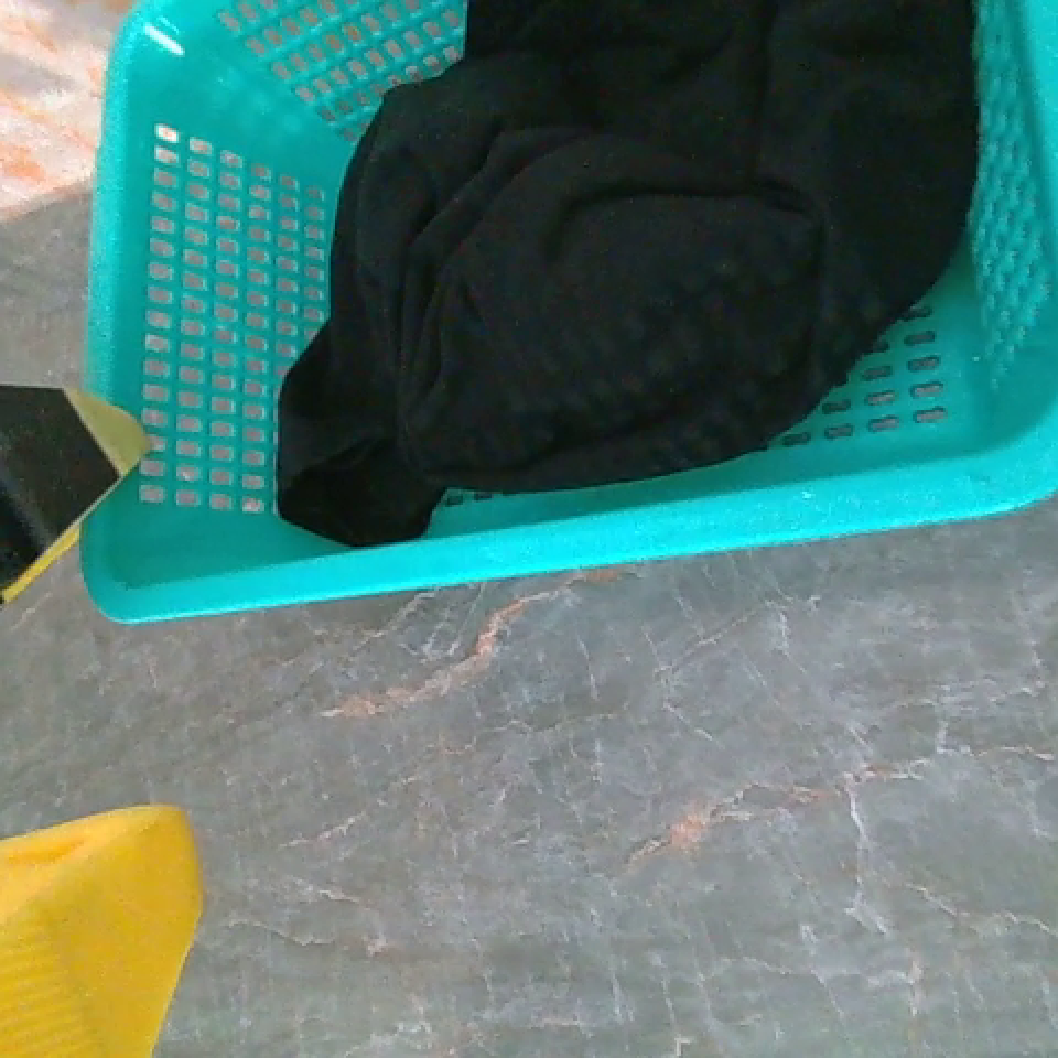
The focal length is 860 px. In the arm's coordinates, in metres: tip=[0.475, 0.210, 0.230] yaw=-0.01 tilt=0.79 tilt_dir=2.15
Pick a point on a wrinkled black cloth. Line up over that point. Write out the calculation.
Wrinkled black cloth: at (633, 232)
Going straight down, the gripper lands at: (948, 734)
Gap right in the image ≈ -0.069 m
Gap up in the image ≈ 0.151 m
Image right, in the arm's axes = (cos(yaw), sin(yaw)) = (cos(-0.01), sin(-0.01)) = (1.000, -0.010)
Image up, in the arm's axes = (-sin(yaw), cos(yaw)) = (0.010, 1.000)
Move = gap right * image right + gap up * image up = -0.069 * (1.000, -0.010) + 0.151 * (0.010, 1.000) = (-0.067, 0.152) m
Goal = tip + move = (0.475, 0.210) + (-0.067, 0.152) = (0.408, 0.362) m
Distance to move = sqrt((-0.067)^2 + 0.152^2) = 0.166 m
Lined up before moving (within 0.02 m)? 0.166 >= 0.02, so no
